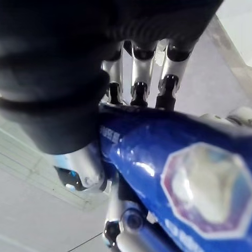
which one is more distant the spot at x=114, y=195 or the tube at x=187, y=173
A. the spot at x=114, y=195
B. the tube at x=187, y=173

A.

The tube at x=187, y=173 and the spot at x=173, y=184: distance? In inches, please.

0.3 inches

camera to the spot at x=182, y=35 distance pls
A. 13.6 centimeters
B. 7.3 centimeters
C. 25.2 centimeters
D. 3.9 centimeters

B.

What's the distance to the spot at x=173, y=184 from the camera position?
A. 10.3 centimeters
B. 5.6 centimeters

B.

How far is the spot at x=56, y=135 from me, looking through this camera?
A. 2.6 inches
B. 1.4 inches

A.

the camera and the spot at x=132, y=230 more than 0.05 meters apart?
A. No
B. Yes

B.

